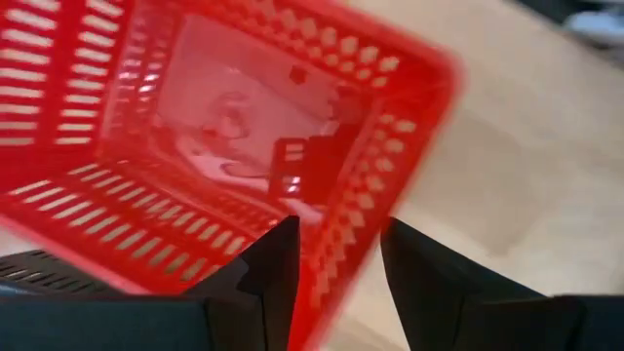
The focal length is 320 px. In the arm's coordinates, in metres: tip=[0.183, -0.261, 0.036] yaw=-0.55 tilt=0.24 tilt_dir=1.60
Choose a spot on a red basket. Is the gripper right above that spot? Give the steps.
Red basket: at (209, 116)
Spot straight below the gripper: (348, 204)
Error right in the picture ≈ -0.072 m
Error up in the picture ≈ 0.044 m
Picture right, in the arm's axes = (cos(yaw), sin(yaw)) = (cos(-0.55), sin(-0.55)) = (0.853, -0.523)
Picture up, in the arm's axes = (-sin(yaw), cos(yaw)) = (0.523, 0.853)
Move = error right · picture right + error up · picture up = -0.072 · (0.853, -0.523) + 0.044 · (0.523, 0.853) = (-0.038, 0.075) m
New position = tip + move = (0.183, -0.261) + (-0.038, 0.075) = (0.145, -0.186) m
Distance to move = √((-0.038)² + 0.075²) = 0.084 m
Lined up (within 0.02 m)? 0.084 ≥ 0.02, so no
